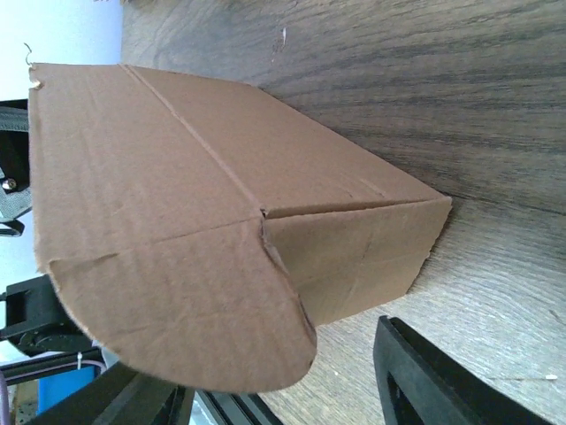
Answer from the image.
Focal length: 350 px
Looking through the camera, the spot at x=42, y=69 is about 17.4cm away.
The distance from the camera to the spot at x=355, y=180 is 12.9cm.
The spot at x=484, y=340 has a depth from the camera of 13.3cm.
From where the picture was taken, the spot at x=47, y=81 is about 15.7cm away.
